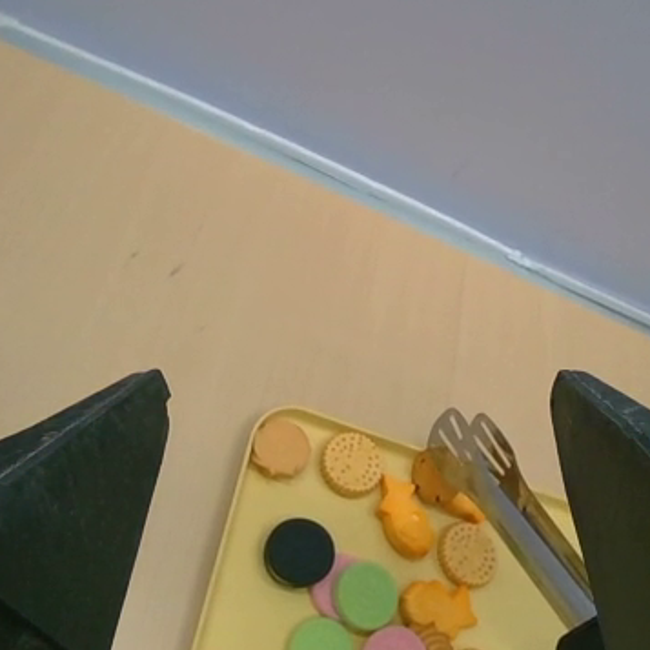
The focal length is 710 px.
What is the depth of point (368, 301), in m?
0.635
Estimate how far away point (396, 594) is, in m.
0.484
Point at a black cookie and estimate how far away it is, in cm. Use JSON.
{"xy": [299, 547], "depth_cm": 47.4}
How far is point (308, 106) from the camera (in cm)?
67.1
